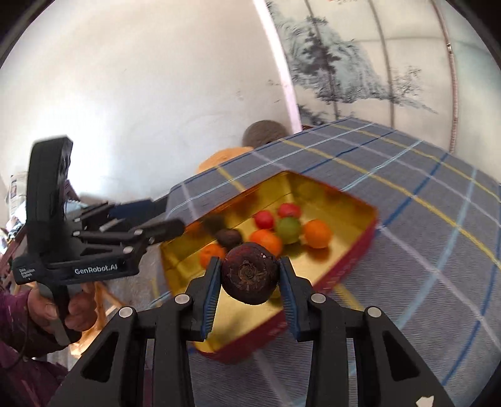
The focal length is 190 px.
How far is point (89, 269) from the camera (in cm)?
9.3
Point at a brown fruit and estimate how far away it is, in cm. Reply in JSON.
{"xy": [249, 269], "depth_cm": 10.3}
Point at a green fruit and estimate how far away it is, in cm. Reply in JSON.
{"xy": [287, 229], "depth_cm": 23.5}
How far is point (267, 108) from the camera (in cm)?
160.4
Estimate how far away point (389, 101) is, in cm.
76.6
